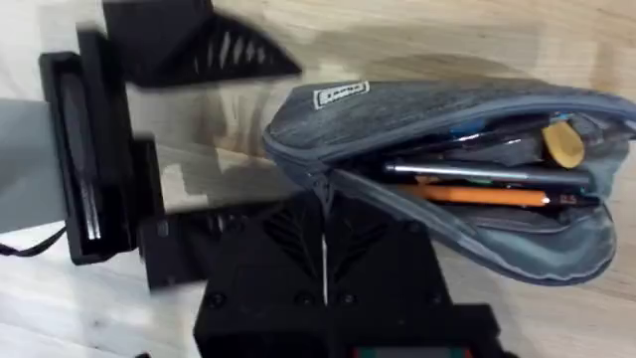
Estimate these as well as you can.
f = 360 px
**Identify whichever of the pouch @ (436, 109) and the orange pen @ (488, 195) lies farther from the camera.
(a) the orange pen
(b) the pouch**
a

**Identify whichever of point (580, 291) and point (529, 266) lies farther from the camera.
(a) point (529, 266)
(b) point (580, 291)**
b

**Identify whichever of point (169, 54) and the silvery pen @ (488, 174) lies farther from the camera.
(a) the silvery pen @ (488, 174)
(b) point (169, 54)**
a

